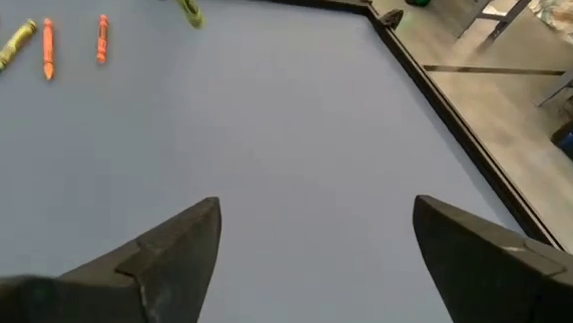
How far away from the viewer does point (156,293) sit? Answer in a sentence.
It's about 6 cm away.

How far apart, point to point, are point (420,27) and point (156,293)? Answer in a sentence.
They're about 327 cm apart.

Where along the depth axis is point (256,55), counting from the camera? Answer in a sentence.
I'd say 44 cm.

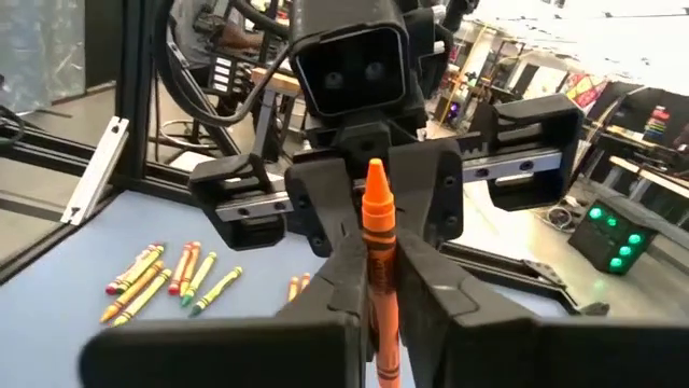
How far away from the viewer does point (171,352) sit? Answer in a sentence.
It's about 3 cm away.

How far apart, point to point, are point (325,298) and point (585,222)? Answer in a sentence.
They're about 379 cm apart.

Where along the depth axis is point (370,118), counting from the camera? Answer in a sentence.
I'd say 17 cm.

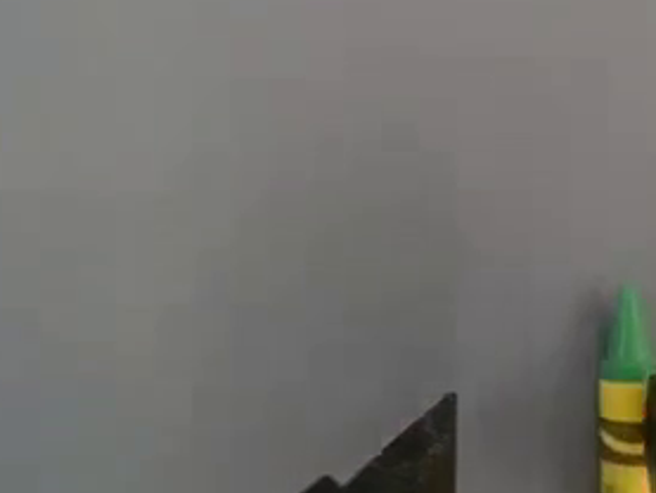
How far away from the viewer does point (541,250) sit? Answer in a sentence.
It's about 11 cm away.

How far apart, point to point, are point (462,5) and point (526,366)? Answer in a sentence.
They're about 5 cm apart.

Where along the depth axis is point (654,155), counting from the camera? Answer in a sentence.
I'd say 11 cm.

